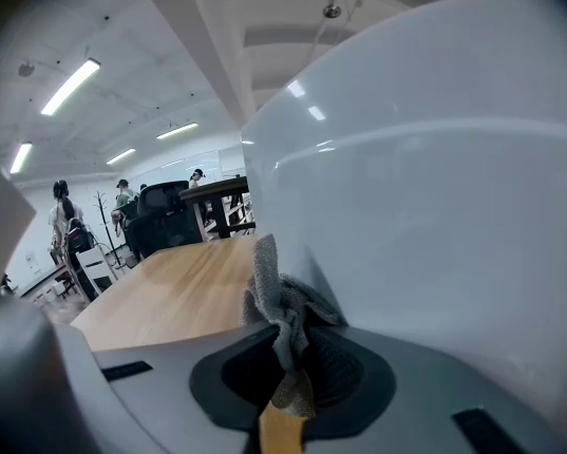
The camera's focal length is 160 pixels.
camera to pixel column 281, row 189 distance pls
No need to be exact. about 4 inches
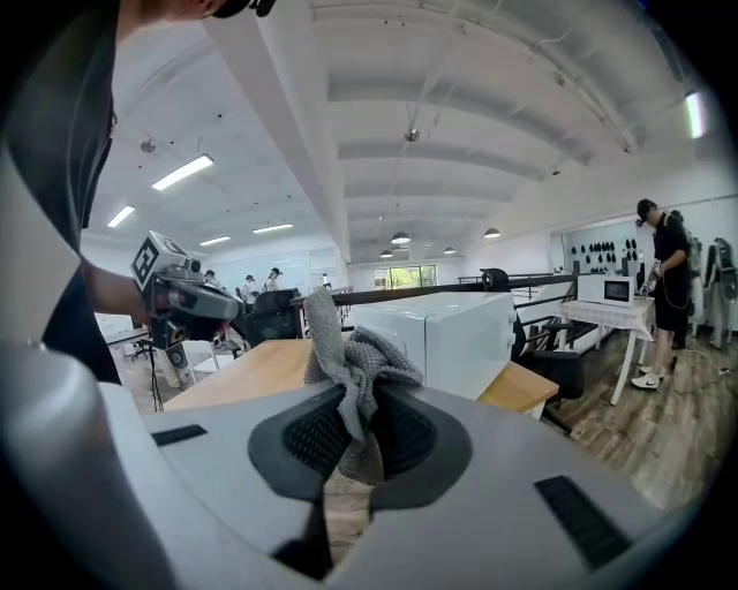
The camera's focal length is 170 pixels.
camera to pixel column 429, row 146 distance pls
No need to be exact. about 112 inches
